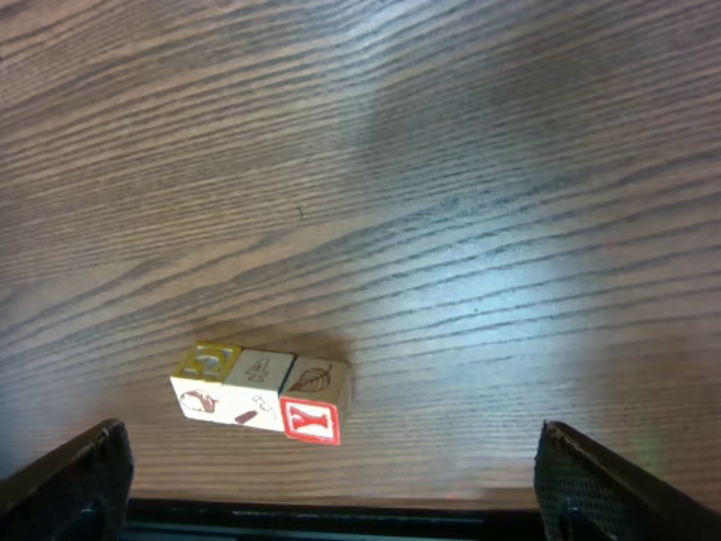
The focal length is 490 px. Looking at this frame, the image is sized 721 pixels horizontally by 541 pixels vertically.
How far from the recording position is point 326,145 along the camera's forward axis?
0.197 metres

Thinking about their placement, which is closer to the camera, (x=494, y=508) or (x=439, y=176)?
(x=439, y=176)

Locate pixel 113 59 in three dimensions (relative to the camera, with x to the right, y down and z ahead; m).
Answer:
(-0.103, -0.088, 0.195)

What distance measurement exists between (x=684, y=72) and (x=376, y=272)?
0.433 ft

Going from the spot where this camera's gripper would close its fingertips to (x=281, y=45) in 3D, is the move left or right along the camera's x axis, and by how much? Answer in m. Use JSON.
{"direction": "left", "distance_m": 0.023}

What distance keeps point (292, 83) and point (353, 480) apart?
24.2cm

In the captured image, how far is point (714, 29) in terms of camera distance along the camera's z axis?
153mm

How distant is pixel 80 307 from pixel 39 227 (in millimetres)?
53

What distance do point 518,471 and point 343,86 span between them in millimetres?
223

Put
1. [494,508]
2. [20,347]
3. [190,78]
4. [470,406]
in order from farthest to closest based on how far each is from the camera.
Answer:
[20,347] > [494,508] > [470,406] > [190,78]

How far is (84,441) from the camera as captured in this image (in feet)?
0.255

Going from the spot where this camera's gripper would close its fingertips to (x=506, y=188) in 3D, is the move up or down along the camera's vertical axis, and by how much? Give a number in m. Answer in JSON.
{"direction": "up", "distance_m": 0.066}

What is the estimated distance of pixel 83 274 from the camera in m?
0.265

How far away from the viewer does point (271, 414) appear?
248mm

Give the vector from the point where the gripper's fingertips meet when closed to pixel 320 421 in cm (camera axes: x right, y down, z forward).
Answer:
(-1.4, 4.1, 14.7)

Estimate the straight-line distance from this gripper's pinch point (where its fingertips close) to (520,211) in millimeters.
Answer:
135

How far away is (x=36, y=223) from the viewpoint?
252 millimetres

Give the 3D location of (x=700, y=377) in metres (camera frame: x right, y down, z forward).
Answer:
(0.147, 0.047, 0.219)

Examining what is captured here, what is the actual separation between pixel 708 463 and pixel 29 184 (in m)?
0.365

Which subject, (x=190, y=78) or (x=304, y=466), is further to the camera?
(x=304, y=466)

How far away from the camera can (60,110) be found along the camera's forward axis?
212 millimetres

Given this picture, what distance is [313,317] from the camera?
0.247m

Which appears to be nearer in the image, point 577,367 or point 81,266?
point 577,367

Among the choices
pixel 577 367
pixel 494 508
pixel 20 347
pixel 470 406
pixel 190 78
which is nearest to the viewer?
pixel 190 78

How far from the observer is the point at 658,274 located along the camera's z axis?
19.8cm

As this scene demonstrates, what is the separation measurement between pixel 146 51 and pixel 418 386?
0.657 ft

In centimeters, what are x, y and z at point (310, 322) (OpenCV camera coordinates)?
(-2.6, 2.6, 24.8)
